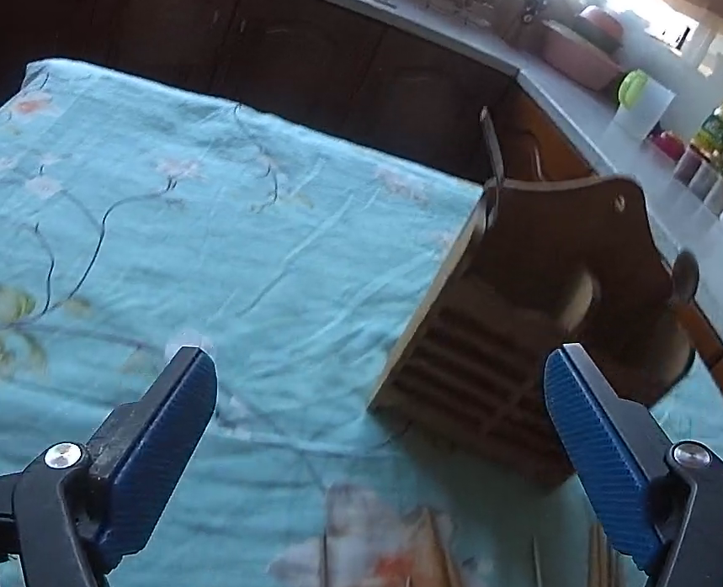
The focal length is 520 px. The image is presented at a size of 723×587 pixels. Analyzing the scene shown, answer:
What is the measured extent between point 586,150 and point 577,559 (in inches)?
31.36

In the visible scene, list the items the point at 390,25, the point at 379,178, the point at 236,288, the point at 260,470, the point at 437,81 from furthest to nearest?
the point at 437,81, the point at 390,25, the point at 379,178, the point at 236,288, the point at 260,470

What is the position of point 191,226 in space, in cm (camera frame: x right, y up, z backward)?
(-12.7, 4.7, -37.1)

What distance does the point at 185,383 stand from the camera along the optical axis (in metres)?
0.102

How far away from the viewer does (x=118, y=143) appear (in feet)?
1.323

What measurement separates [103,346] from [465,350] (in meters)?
0.199

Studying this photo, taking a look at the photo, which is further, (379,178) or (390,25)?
(390,25)

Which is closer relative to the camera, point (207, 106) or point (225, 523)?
point (225, 523)

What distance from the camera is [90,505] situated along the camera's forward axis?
71 mm

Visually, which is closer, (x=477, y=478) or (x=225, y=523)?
(x=225, y=523)

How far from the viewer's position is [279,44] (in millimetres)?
1113

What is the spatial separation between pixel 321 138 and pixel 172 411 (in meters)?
0.495

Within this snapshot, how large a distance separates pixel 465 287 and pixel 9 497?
216 mm

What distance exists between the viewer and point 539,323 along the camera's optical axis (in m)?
0.249

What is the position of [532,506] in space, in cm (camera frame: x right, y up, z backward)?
(10.8, -14.2, -30.5)

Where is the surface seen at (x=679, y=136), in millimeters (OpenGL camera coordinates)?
(932, 427, -1260)

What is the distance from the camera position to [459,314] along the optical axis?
260 millimetres

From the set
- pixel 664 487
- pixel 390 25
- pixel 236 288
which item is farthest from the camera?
pixel 390 25

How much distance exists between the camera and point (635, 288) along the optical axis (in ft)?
0.926

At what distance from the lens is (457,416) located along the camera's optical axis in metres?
0.301

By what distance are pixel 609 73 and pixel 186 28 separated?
1.272m

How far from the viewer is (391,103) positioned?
1233 millimetres
